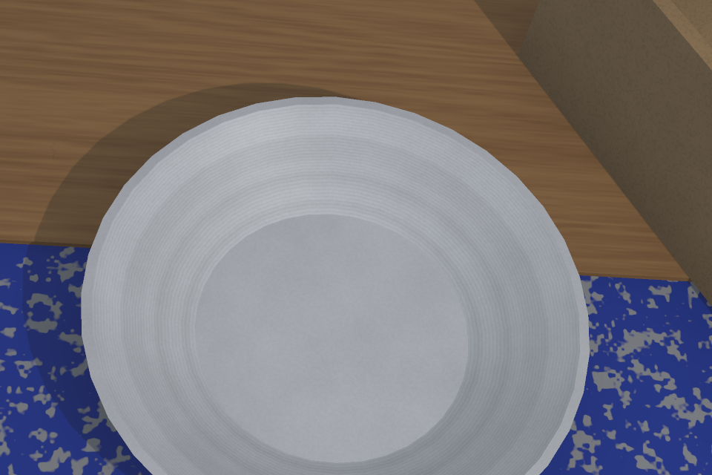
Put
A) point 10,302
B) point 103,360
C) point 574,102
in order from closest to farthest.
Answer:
point 103,360, point 10,302, point 574,102

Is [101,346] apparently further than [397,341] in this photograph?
No

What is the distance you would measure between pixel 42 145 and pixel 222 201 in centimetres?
6.5

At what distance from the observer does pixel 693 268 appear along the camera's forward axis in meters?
0.440

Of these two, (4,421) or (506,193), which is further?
(506,193)

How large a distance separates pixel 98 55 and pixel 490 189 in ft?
0.472

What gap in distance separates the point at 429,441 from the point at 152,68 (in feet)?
0.535

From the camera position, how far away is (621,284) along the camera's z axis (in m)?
0.441

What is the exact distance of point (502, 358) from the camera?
40.8 centimetres

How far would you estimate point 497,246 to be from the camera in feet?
1.388

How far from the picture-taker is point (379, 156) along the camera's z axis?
43.3 cm

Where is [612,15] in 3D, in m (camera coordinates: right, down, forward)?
(0.082, -0.071, 0.423)

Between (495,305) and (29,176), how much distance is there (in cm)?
15.6

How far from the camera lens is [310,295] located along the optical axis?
16.35 inches

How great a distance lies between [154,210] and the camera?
407 mm

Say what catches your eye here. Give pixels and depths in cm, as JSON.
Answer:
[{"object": "plate", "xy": [333, 301], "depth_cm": 41.5}]

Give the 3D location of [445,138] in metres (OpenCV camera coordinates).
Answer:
(0.029, -0.032, 0.431)

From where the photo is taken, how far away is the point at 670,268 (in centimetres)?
44.5
